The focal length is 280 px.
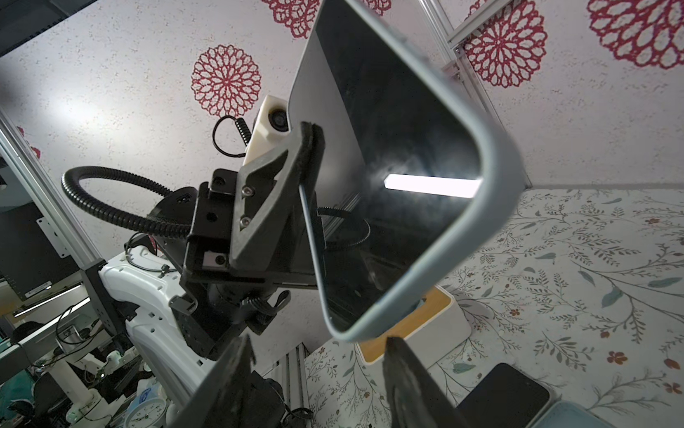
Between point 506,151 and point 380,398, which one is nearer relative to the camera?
point 506,151

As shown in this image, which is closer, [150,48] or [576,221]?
[576,221]

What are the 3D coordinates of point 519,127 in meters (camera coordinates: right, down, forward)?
(0.458, -0.213, 0.749)

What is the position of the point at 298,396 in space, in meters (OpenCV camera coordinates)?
(-0.092, 0.346, 0.584)

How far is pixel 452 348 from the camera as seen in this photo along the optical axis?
475 millimetres

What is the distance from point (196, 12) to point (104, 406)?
1317 mm

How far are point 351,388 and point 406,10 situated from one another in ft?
2.791

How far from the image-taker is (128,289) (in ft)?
1.187

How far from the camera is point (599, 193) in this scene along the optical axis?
60.1 centimetres

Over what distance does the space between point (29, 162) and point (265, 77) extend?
573mm

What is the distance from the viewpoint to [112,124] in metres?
0.606

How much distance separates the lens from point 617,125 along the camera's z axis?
0.568 m

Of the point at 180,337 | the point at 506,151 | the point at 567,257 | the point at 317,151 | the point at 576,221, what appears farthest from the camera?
the point at 576,221

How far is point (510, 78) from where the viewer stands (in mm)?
692

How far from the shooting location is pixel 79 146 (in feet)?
1.953

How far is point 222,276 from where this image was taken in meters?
0.163

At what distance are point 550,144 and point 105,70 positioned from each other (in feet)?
3.537

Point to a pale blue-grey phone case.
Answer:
[483,219]
